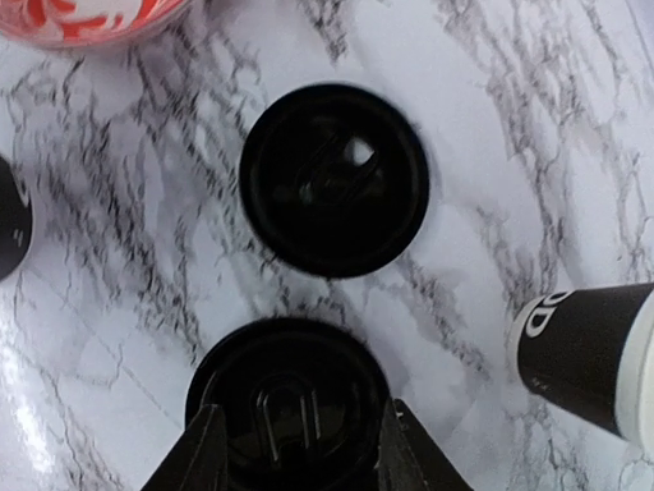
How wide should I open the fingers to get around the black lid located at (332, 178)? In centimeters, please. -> Best guess: 8.9 cm.
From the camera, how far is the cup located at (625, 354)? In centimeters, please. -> 14.2 cm or so.
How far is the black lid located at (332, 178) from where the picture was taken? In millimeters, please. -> It's 211 mm away.
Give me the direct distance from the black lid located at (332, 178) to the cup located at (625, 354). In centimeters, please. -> Best guess: 15.8 cm.
